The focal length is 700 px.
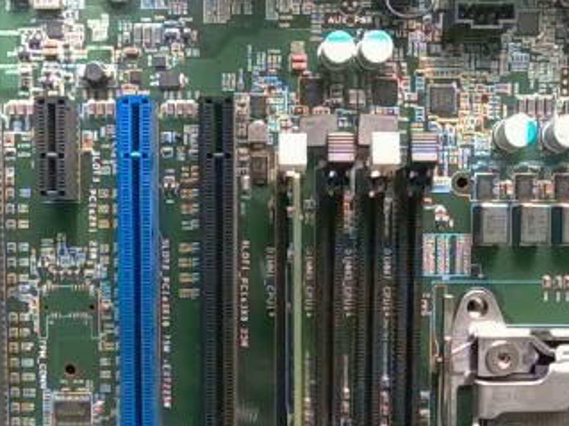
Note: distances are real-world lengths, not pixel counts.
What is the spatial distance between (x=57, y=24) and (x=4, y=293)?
0.07 m

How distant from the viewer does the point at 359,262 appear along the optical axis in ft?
0.60

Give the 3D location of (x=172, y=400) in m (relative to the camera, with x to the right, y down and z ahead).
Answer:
(-0.030, 0.050, 0.184)

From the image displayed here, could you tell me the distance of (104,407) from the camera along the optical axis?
0.18 m

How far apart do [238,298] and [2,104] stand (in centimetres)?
8.0

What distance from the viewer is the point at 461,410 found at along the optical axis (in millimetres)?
185

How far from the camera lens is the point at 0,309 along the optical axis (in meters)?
0.18

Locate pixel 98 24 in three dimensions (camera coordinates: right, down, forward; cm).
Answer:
(-4.8, -4.9, 18.6)

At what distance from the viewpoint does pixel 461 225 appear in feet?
0.62

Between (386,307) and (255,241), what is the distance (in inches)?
1.52

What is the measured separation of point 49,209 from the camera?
0.605ft

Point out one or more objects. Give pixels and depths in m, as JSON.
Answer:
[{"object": "circuit board", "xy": [75, 325], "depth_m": 0.184}]

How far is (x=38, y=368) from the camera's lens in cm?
18.3

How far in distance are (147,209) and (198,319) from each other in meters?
0.03

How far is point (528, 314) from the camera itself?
0.616 ft
